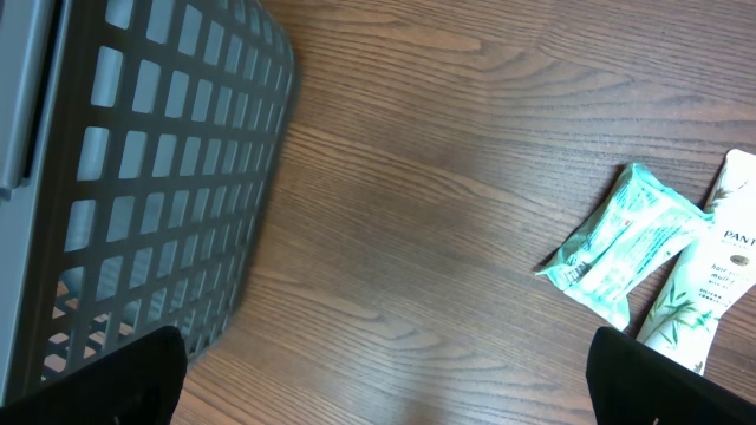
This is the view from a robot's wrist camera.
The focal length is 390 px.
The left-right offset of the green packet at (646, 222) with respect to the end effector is twenty-two centimetres right.
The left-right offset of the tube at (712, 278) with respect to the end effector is twenty-seven centimetres right.
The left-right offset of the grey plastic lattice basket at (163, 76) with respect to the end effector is eleven centimetres left.
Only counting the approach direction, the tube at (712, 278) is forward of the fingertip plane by nineteen centimetres.
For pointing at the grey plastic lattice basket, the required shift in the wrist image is up.
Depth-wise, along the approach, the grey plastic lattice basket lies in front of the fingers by fourteen centimetres.
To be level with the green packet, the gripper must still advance twenty-one centimetres.
